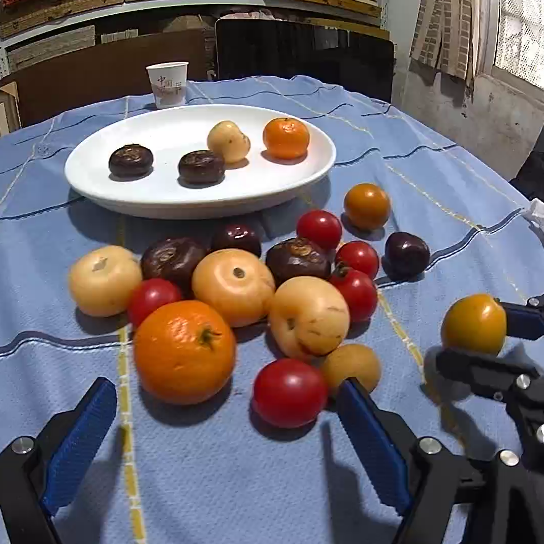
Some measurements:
How wide must the gripper open to fit around the small orange located at (x=183, y=344) (millimetres)? No need to be exact. Tell me briefly.
The small orange located at (x=183, y=344) measures 42mm across.
Estimate the camera's range to the white plate located at (x=169, y=132). Answer in millimetres. No need to be exact. Use a full sentence.
The range from the camera to the white plate located at (x=169, y=132) is 334mm.
Is it the small orange located at (x=183, y=344) or the paper cup located at (x=166, y=77) that's closer to the camera? Use a full sentence.
Weighing the small orange located at (x=183, y=344) against the paper cup located at (x=166, y=77) for camera distance, the nearer is the small orange.
